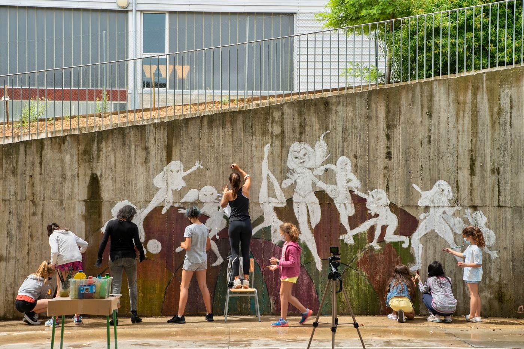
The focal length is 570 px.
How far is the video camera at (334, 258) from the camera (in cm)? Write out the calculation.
Opposite edges: (334, 246), (334, 271)
Physical span ≈ 29.4 cm
Span in pixels = 271 - 246 = 25 px
Depth = focal length * physical span / span in pixels = 570 * 29.4 / 25 = 670.3 cm
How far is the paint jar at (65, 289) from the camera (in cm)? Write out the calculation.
Opposite edges: (65, 281), (64, 297)
Physical span ≈ 18.5 cm
Span in pixels = sqrt((65 - 64)^2 + (297 - 281)^2) = 16 px
Depth = focal length * physical span / span in pixels = 570 * 18.5 / 16 = 659.1 cm
